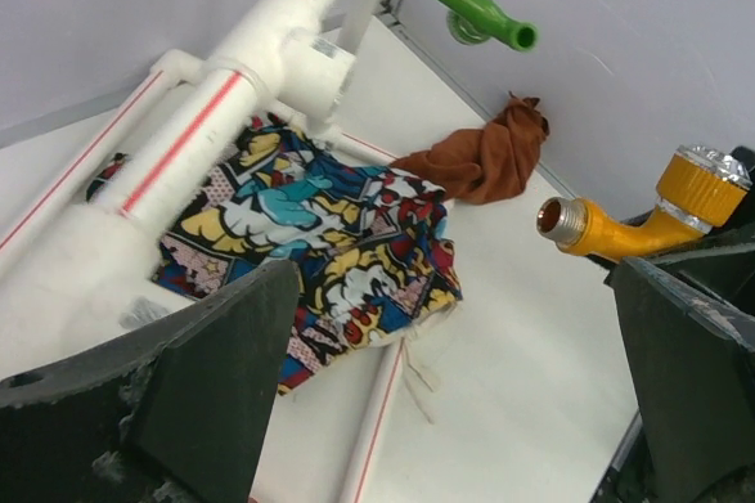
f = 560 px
(1) Is the list [the orange-yellow faucet at (704, 182), the spout at (477, 21)] already sorted by image x from largest to smallest, with x growing rightward?
Solution: yes
(2) A gripper sweeps horizontally across the image from the left edge to the right edge. Which does it pass first, the spout at (477, 21) or the orange-yellow faucet at (704, 182)?
Solution: the spout
(3) Reading the image line by line, starting at the top like a page of text, which of the orange-yellow faucet at (704, 182) or the spout at (477, 21) comes earlier?
Solution: the spout
(4) If this image were a map with north pointing up, which of the spout at (477, 21) or the orange-yellow faucet at (704, 182) would lie further north?
Solution: the spout
